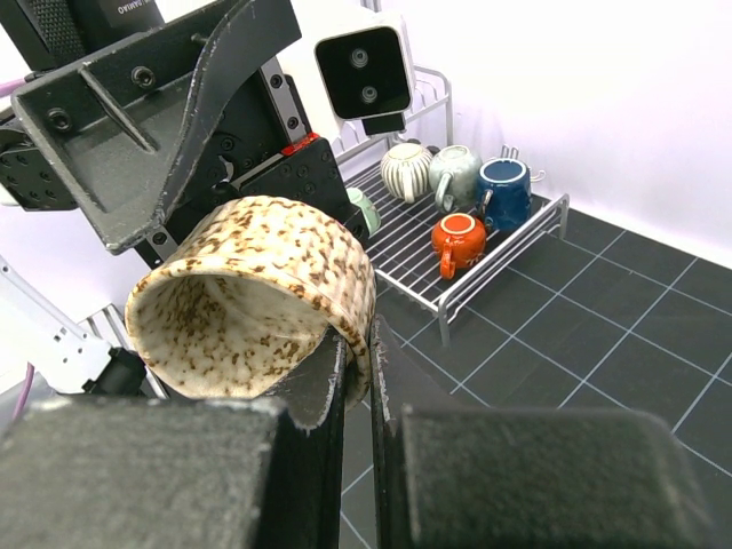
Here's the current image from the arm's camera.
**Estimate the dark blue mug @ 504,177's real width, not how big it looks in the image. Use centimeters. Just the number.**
8.4

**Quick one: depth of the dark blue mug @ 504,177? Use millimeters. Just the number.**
686

